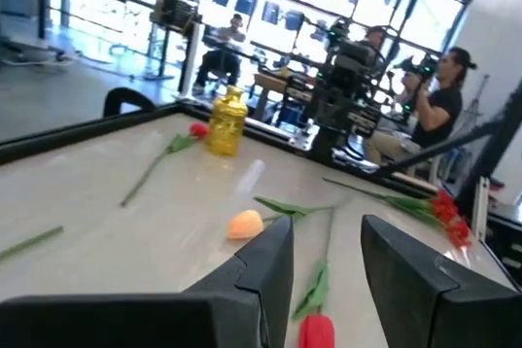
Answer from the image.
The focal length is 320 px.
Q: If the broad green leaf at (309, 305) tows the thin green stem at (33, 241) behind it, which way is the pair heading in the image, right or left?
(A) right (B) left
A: A
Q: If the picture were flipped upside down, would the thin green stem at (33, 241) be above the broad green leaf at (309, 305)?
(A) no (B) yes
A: A
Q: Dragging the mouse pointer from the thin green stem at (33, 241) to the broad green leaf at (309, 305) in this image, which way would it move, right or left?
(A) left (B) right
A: B
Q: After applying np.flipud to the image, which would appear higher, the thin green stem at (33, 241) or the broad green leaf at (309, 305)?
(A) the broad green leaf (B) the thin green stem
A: A
